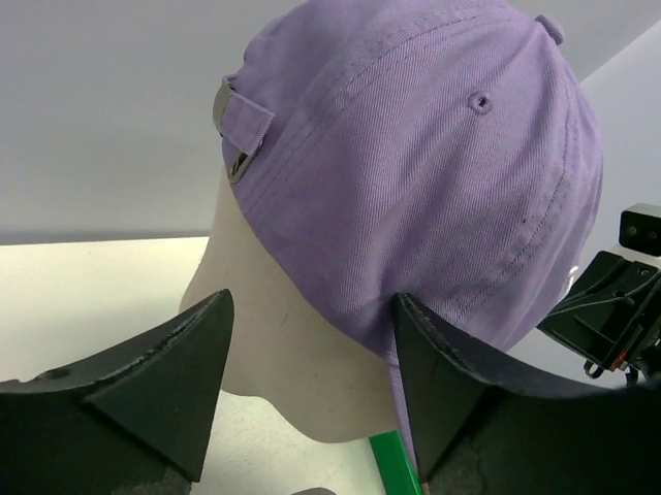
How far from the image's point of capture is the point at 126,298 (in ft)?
1.569

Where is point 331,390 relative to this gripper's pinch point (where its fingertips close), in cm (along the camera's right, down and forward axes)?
(0.6, 4.6, 3.4)

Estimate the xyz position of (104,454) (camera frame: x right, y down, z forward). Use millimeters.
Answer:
(-37, 33, 66)

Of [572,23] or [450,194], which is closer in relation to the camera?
[450,194]

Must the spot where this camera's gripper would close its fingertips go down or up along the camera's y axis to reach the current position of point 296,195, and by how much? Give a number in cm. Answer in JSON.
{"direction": "up", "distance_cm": 3.8}

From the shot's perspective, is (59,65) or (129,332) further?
(129,332)

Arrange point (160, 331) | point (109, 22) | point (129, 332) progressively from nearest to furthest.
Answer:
point (160, 331) → point (109, 22) → point (129, 332)

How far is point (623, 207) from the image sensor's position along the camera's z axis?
2.770ft

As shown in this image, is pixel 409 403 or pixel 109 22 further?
pixel 109 22

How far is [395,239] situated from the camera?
140 mm

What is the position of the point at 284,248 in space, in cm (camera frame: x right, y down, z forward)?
(-1.6, -0.2, 15.3)

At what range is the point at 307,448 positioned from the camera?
526mm

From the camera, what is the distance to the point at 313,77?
142 millimetres

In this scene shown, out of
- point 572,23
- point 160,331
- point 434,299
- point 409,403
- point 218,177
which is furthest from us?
point 572,23

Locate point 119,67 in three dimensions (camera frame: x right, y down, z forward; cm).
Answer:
(-17.2, -15.2, 33.1)

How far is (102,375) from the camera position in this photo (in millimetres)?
72

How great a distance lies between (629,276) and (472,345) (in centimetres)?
35.9

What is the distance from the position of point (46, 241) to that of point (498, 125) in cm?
50.4

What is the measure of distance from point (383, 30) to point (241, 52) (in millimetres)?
284

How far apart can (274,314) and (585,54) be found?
0.857 metres

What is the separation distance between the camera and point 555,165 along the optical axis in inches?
5.37

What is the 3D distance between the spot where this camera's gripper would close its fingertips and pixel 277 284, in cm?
3.4

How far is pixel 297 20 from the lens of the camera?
0.513ft

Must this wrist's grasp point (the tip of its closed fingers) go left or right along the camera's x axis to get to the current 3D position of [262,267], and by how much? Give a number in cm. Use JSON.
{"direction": "left", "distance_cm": 2.4}

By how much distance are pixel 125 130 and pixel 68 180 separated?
0.083 m

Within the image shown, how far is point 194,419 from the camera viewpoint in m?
0.107

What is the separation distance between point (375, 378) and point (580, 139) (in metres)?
0.120
